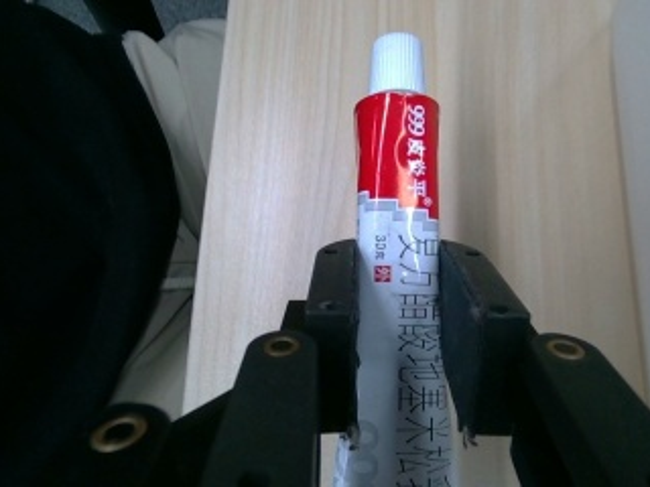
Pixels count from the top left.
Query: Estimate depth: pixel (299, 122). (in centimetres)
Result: roughly 21.1 centimetres
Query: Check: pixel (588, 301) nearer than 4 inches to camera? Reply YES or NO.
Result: NO
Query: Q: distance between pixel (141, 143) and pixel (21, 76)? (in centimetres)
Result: roughly 7.1 centimetres
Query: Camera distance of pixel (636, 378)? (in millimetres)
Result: roughly 162 millimetres
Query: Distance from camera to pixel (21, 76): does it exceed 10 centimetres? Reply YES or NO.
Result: YES
